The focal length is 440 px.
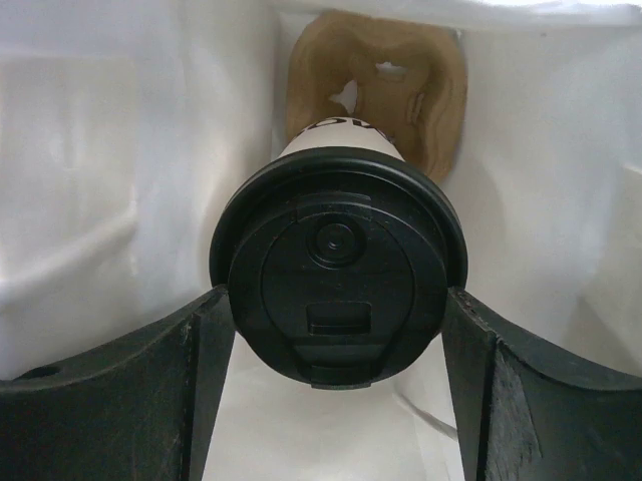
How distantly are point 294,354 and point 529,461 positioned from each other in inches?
3.40

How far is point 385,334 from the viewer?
5.58 inches

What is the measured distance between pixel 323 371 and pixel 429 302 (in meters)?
0.04

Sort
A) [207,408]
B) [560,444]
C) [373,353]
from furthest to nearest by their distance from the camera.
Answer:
[373,353]
[207,408]
[560,444]

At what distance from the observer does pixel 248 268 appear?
0.13 metres

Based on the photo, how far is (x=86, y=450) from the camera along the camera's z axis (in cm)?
6.9

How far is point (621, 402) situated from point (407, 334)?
9.4 centimetres

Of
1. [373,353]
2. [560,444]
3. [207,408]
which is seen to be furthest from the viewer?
[373,353]

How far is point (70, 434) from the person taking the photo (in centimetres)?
6.5

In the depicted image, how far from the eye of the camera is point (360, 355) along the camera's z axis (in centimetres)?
14.7

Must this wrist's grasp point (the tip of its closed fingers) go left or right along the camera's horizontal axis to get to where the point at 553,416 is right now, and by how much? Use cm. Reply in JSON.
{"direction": "right", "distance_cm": 3.0}

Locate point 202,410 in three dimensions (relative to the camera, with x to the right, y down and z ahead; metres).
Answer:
(-0.031, 0.045, 0.119)

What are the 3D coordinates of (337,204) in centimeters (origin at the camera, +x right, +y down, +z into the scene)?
(0.5, -1.0, 12.2)

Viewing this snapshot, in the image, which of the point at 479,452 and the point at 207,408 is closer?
the point at 479,452

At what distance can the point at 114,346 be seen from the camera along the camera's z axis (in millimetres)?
97

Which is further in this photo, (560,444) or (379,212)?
(379,212)

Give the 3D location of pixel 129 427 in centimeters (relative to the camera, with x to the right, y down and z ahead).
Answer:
(-3.5, 3.4, 8.2)

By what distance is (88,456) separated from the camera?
7.0cm

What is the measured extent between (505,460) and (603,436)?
3.9 centimetres

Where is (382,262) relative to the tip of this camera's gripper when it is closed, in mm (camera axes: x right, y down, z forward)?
(13, -13, -20)

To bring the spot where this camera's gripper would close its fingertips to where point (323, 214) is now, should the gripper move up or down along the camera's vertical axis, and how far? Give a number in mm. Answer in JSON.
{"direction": "up", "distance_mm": 26}

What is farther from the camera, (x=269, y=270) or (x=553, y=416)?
(x=269, y=270)

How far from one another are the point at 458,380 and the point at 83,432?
0.09m

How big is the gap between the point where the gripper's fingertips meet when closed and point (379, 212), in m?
0.04

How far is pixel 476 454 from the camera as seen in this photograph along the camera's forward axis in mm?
103

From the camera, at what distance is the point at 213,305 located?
127 mm
